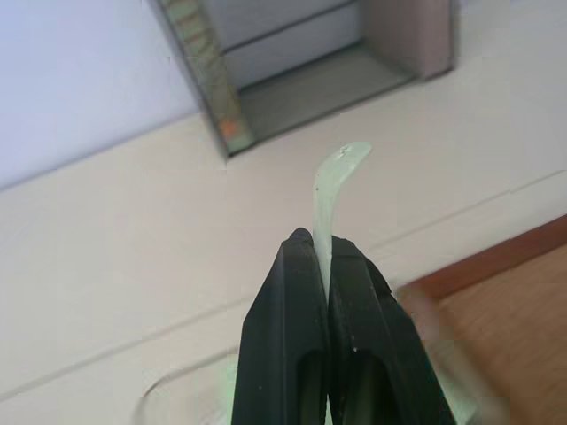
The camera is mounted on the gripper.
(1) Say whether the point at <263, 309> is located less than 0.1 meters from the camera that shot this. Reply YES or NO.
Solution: YES
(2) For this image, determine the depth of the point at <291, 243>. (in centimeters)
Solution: The z-distance from the camera to the point at <291, 243> is 8.1 centimeters.
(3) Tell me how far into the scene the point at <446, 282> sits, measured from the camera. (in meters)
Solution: The distance from the camera to the point at <446, 282> is 0.215 meters.
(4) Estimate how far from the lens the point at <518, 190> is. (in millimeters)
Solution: From the lens, the point at <518, 190> is about 267 millimeters away.
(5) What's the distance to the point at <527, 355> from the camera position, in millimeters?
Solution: In this image, the depth of the point at <527, 355> is roughly 177 millimeters.
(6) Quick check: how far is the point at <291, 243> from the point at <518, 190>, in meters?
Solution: The distance separating the point at <291, 243> and the point at <518, 190> is roughly 0.261 meters.
